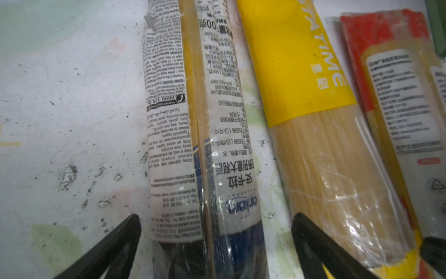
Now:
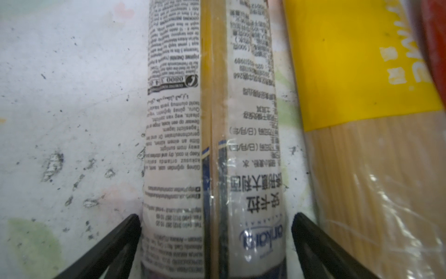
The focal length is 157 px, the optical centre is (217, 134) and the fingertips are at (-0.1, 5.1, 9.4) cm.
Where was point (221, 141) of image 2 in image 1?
[206, 139]
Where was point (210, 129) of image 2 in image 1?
[197, 132]
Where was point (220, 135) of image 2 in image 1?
[205, 136]
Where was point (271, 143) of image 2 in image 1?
[242, 138]
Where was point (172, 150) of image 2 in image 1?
[170, 149]
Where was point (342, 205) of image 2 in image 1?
[297, 178]
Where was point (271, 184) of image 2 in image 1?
[244, 167]
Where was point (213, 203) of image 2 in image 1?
[204, 184]
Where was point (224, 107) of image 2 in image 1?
[206, 115]
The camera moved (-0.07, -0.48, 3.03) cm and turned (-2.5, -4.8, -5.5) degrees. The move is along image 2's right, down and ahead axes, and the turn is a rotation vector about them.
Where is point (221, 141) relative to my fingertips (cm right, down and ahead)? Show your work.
Same point in image 1: (206, 139)
Lens distortion: small
With the camera's turn undone = (206, 139) rotated by (2.5, 4.8, 5.5) degrees = (219, 132)
Shift in y = 132 - 141 = -9 px, too small to triangulate
Depth by eye ≈ 7.7 cm
Right of the camera = (x - centre x) · depth / focal length = (221 - 217) · 7.7 / 157 = 0.2 cm
Down from the camera = (y - centre y) · depth / focal length = (141 - 134) · 7.7 / 157 = 0.3 cm
Offset = (right, down, depth) - fingertips = (0.2, 0.3, 7.7) - (-0.1, 5.1, 9.4) = (0.3, -4.8, -1.7) cm
Between the fingers? no
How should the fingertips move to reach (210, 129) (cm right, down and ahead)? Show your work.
Same point in image 1: (197, 132)
Lens distortion: small
With the camera's turn undone = (197, 132) rotated by (2.5, 4.8, 5.5) degrees = (211, 124)
Shift in y = 124 - 129 = -5 px, too small to triangulate
Depth by eye ≈ 7.8 cm
Right of the camera = (x - centre x) · depth / focal length = (210 - 217) · 7.8 / 157 = -0.3 cm
Down from the camera = (y - centre y) · depth / focal length = (129 - 134) · 7.8 / 157 = -0.2 cm
Offset = (right, down, depth) - fingertips = (-0.3, -0.2, 7.8) - (-0.1, 5.1, 9.4) = (-0.2, -5.3, -1.6) cm
Between the fingers? no
